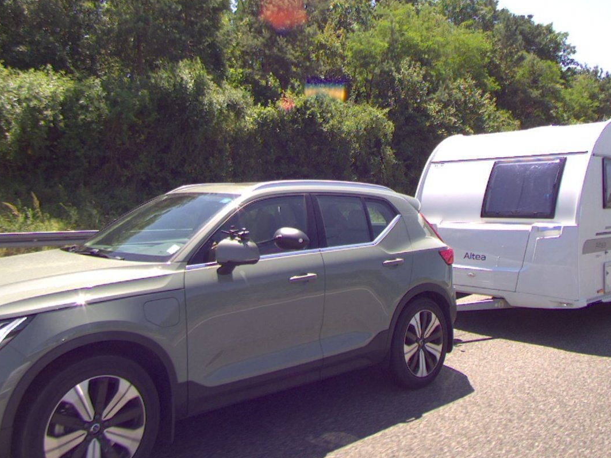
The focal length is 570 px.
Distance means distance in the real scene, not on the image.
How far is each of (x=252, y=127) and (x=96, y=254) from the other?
1761 cm

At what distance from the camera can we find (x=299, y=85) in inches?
949

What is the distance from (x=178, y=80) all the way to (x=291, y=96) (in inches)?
205

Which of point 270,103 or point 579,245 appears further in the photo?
point 270,103

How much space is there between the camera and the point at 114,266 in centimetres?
341

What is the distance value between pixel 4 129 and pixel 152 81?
487cm

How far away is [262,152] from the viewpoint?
73.8 feet

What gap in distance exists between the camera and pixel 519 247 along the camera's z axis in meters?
6.81

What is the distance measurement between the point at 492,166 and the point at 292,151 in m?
16.0

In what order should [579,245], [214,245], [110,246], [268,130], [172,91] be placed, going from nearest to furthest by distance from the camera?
[214,245], [110,246], [579,245], [172,91], [268,130]

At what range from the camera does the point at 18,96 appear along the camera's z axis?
16.3 m

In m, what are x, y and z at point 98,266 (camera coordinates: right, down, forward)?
(-1.24, 0.22, 3.39)

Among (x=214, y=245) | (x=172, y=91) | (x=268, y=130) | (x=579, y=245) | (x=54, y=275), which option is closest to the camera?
(x=54, y=275)

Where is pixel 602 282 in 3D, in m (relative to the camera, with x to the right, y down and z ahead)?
(3.33, 0.58, 6.57)

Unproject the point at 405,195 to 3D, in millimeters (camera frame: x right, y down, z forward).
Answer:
(864, -283, 4968)

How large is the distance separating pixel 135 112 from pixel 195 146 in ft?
8.75

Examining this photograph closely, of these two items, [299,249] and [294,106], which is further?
[294,106]

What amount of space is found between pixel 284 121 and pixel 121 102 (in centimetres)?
673

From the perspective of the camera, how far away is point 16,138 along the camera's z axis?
1662 cm

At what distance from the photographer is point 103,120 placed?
17711 millimetres

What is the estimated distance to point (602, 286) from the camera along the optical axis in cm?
656

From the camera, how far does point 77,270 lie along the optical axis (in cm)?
345

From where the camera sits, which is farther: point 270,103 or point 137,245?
point 270,103
